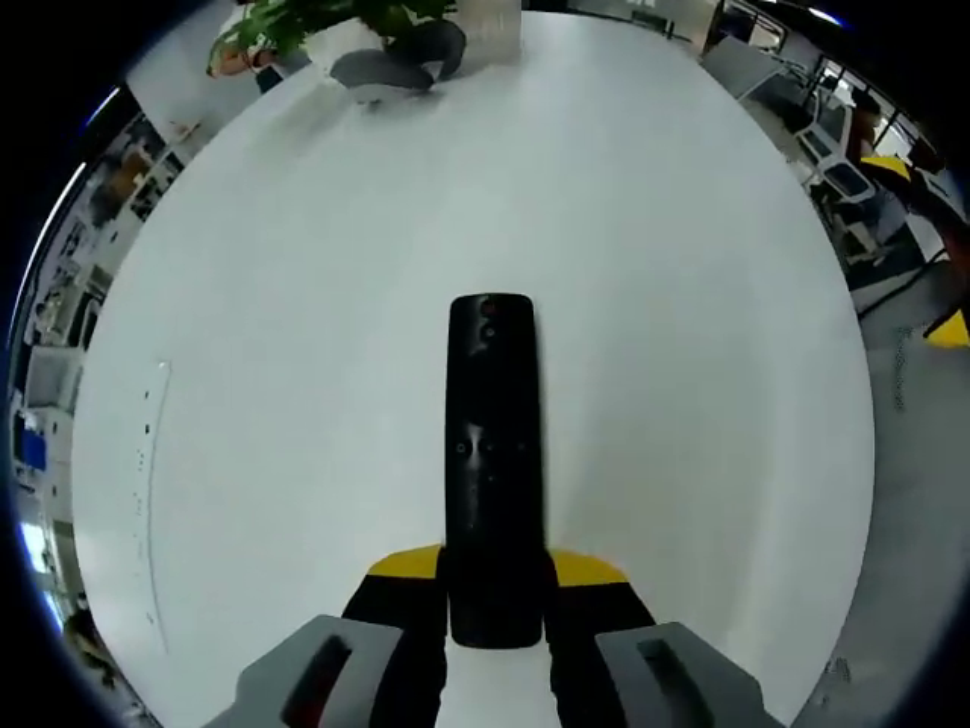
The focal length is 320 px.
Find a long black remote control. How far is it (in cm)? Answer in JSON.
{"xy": [496, 569], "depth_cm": 10.1}
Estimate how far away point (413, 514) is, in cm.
13.1
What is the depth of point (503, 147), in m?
0.19
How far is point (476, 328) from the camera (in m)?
0.13
